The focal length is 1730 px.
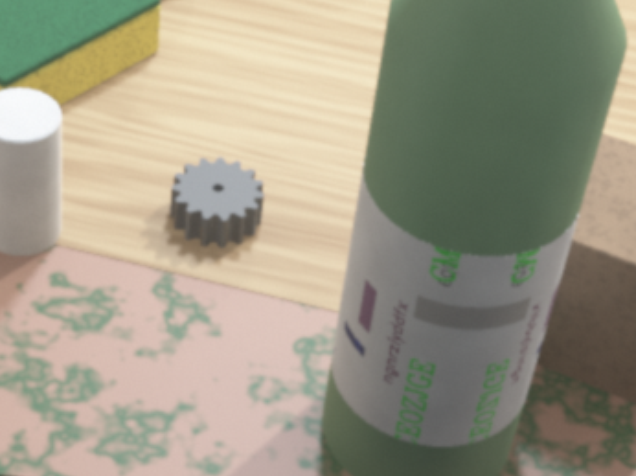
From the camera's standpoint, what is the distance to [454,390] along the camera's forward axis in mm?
714

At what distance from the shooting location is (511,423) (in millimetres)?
757

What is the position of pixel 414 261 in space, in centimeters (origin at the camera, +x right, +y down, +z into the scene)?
(3.7, 0.9, 67.1)

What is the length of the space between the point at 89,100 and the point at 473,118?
37.2cm

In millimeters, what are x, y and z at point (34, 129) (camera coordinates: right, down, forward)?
(-133, -51, 803)

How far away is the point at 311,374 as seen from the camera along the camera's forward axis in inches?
32.08

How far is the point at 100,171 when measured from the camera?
0.899 meters

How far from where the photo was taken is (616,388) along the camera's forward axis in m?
0.820

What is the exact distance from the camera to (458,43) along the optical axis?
60.6 centimetres

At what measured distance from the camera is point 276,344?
826 millimetres

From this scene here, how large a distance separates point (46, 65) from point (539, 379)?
0.304 meters

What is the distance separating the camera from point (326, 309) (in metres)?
0.846

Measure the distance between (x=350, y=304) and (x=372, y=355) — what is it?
23mm
